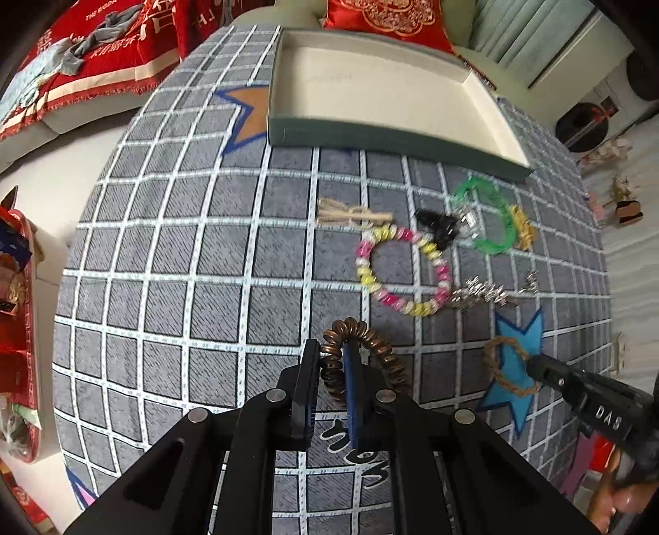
Looking at this photo, what's the depth of point 196,231, in cm? A rough figure will do. Digits only.
Answer: 16
Tell me how far into the scene point 424,131 sits, measured from the camera. [cm] A rough figure will do. Digits only.
Answer: 22
What's the range from the camera to point 372,426, in cm? A rough figure will do. Digits only.
Answer: 7
Say the depth of point 206,308. [cm] A rough figure will do. Digits only.
Answer: 15
Tell me the distance from the viewpoint to point 192,256. [cm] A rough figure will do. Digits only.
Answer: 15
Need depth of point 314,240 from the camera. [cm] A rough figure will do. Digits only.
Answer: 17
please estimate depth for point 218,207
[cm] A rough figure will do. Digits only.
Answer: 17
